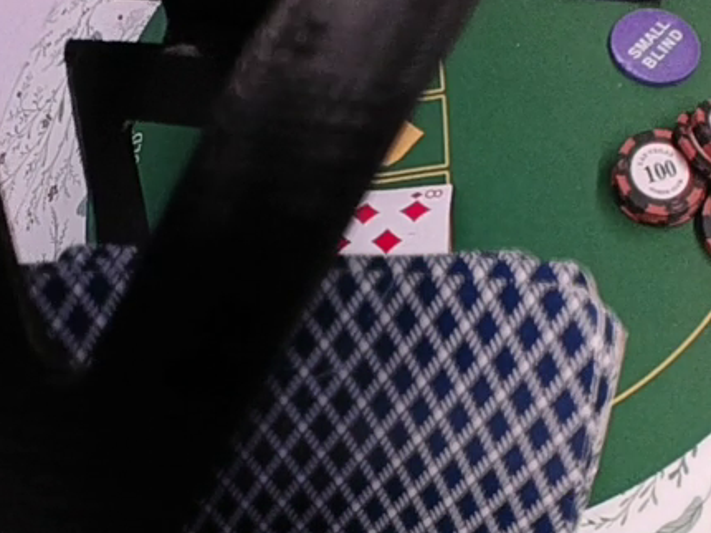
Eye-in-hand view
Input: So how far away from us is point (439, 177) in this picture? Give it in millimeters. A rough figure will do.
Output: ~275mm
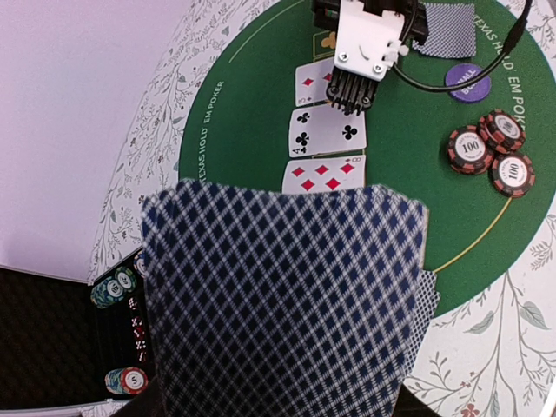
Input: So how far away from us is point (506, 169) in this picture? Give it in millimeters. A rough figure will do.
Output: ~192mm
